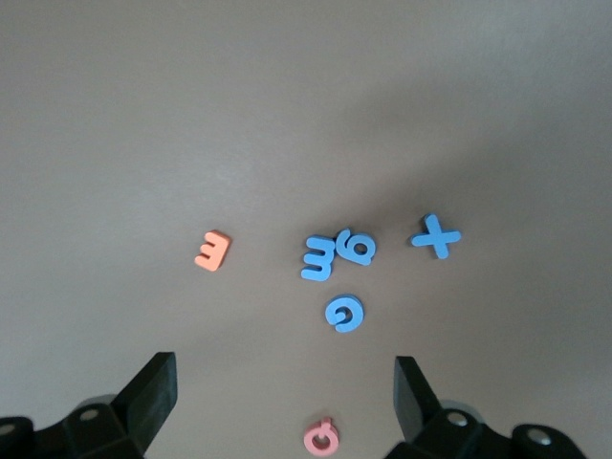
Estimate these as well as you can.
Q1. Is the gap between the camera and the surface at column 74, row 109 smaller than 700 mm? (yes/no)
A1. yes

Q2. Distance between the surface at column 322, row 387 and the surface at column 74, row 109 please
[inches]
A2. Taking depth into account, the surface at column 322, row 387 and the surface at column 74, row 109 are 12.8 in apart.

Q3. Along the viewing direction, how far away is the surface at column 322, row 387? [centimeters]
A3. The camera is separated from the surface at column 322, row 387 by 34.5 cm.

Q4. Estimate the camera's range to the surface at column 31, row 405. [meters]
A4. The surface at column 31, row 405 sits 0.373 m from the camera.

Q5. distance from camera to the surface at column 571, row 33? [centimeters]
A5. In camera coordinates, the surface at column 571, row 33 has a depth of 26.5 cm.

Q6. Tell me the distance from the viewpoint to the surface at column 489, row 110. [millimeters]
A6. The camera sees the surface at column 489, row 110 at a depth of 280 mm.

